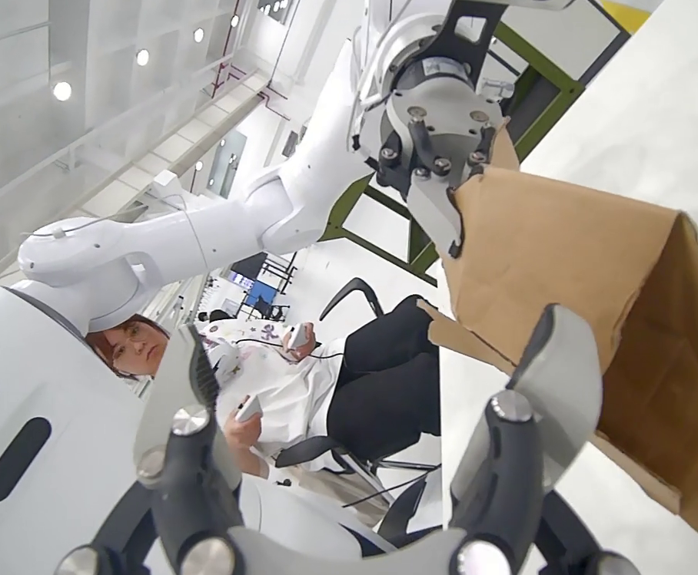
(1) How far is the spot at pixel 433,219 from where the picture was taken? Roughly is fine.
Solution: Roughly 0.20 metres
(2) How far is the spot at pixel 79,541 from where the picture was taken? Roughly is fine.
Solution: Roughly 0.30 metres
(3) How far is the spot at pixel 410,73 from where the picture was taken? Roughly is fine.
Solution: Roughly 0.26 metres
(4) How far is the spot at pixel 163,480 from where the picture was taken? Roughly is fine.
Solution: Roughly 0.07 metres
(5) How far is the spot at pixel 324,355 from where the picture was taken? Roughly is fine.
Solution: Roughly 1.02 metres
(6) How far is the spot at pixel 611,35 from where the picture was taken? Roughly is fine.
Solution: Roughly 1.05 metres
